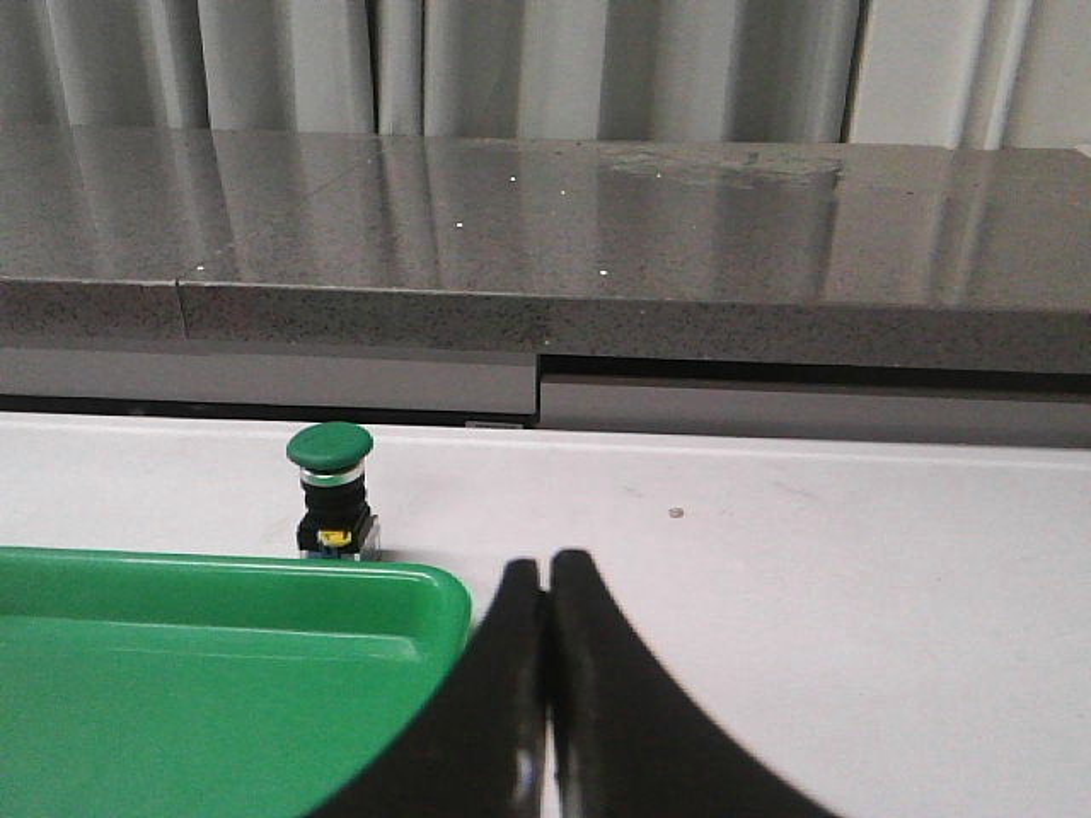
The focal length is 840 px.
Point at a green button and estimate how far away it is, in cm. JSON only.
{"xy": [328, 447], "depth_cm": 38.2}
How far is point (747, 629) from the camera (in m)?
0.388
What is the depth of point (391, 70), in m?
0.953
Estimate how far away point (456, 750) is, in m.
0.070
